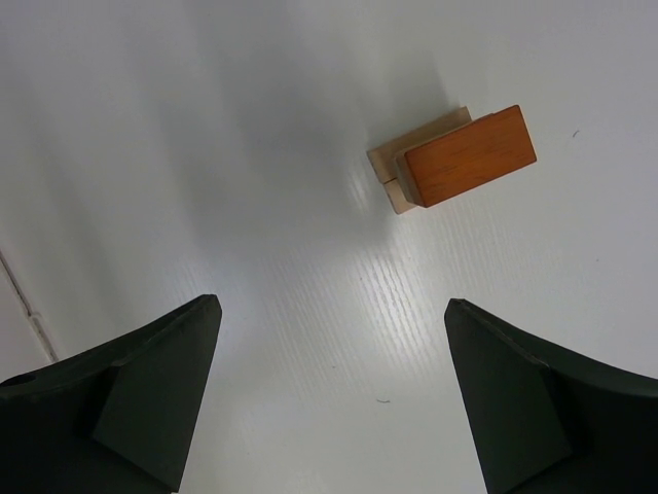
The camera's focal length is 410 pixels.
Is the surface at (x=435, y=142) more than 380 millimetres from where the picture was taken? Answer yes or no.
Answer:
no
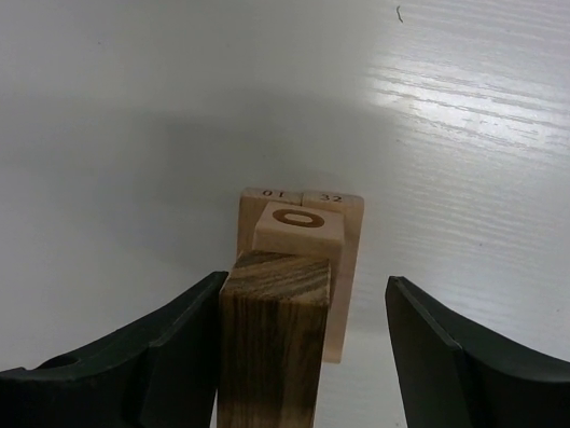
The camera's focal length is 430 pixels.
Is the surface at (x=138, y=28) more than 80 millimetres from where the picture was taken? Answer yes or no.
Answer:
yes
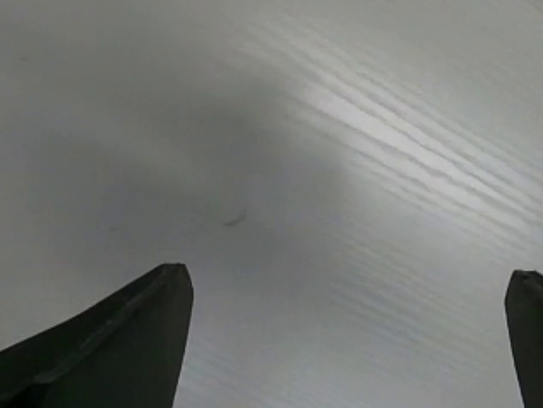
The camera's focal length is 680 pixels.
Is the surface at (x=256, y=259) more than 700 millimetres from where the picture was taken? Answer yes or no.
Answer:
no
